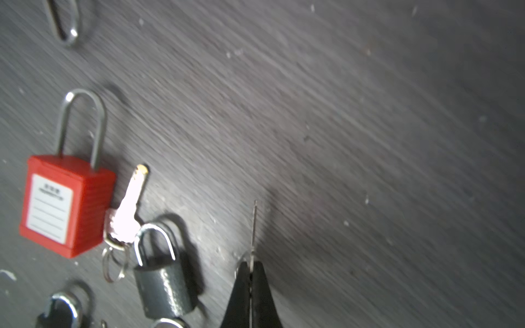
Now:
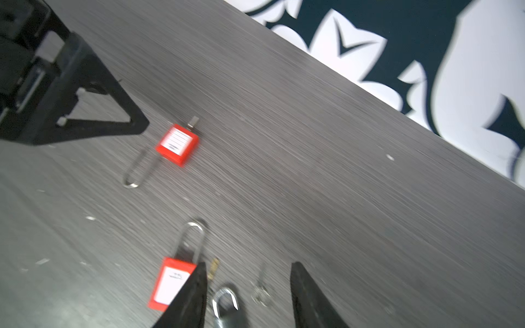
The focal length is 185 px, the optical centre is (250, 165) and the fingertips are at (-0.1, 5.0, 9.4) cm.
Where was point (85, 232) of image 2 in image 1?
out of view
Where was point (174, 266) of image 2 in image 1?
[43, 173]
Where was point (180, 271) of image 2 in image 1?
[56, 184]
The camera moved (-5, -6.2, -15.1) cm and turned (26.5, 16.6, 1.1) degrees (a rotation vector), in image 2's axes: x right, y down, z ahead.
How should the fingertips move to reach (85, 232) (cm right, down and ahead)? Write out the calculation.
In image 1: out of view, so can't triangulate
Estimated depth: about 22.3 cm
Right of the camera: about -20.0 cm
Down from the camera: about 7.7 cm
From the fingertips = (right, down, depth) - fingertips = (-20.0, 7.7, 22.3) - (-0.1, 5.0, 9.4) = (-19.9, 2.7, 12.9) cm
Between the fingers? no
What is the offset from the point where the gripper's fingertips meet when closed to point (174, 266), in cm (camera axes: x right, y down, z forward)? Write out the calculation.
In image 1: (43, 173)
Lens distortion: small
Corrected for the turn = (43, 173) rotated by (-26.5, -16.6, -1.1) degrees = (-224, 317)
Parallax in x = -224 - 174 = -398 px
Pixels from centre = -224 - 250 = -474 px
Depth = (focal length * move right - pixels from centre * move ahead) / parallax = (185 * (-5) - (-474) * (-15.1)) / (-398) = (-925 - 7157.4) / (-398) = -8082.4 / (-398) = 20.3 cm
Right of the camera: about -8.4 cm
Down from the camera: about 10.4 cm
From the fingertips = (right, down, depth) - fingertips = (-8.4, 10.4, 20.3) - (-0.1, 5.0, 9.4) = (-8.3, 5.4, 10.9) cm
Between the fingers? no
